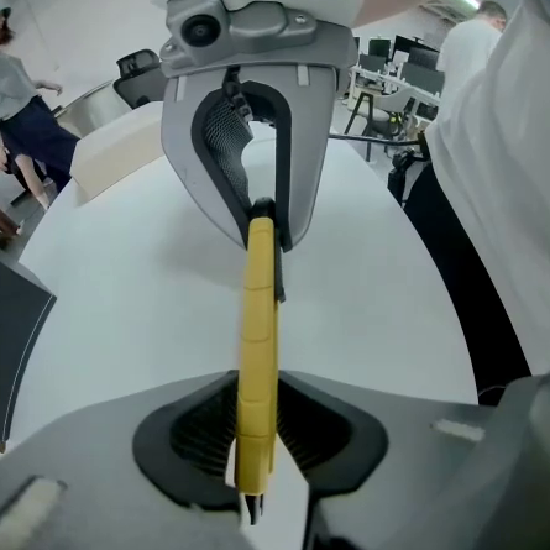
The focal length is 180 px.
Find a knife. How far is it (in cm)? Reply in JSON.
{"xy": [257, 339], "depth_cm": 7.0}
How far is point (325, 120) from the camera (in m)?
0.069
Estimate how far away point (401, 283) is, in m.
0.126
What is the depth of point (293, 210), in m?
0.091
